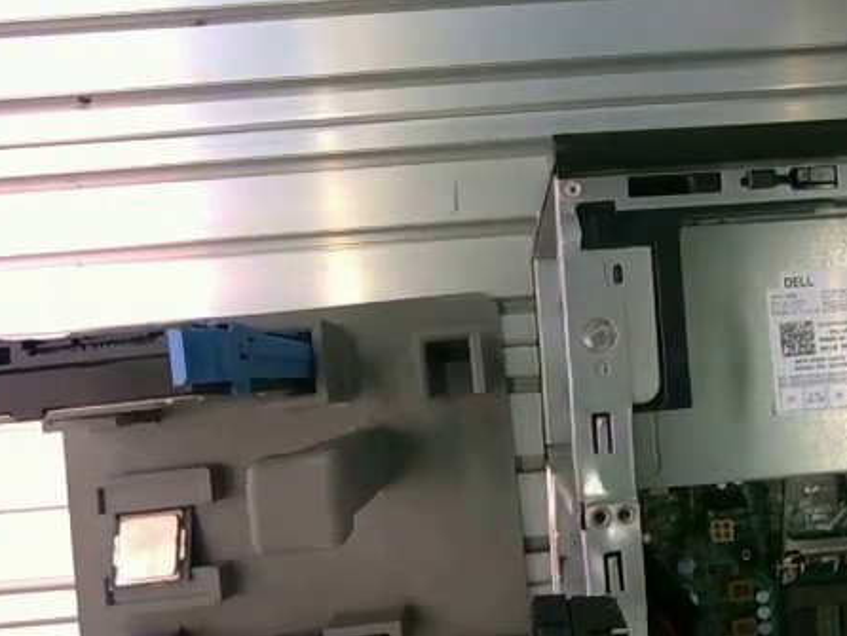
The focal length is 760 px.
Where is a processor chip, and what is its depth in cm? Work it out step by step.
Location: (152, 540)
Edge pixels: (114, 547), (185, 547)
Size in the image = 185 - 114 = 71 px
Actual size: about 3.3 cm
Distance from the camera = focal length * actual size / size in the image = 760 * 3.3 / 71 = 35.3 cm
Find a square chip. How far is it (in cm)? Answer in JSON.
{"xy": [827, 617], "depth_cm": 35.8}
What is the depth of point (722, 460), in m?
0.220
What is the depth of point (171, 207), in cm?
38.0
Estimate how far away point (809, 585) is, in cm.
35.7
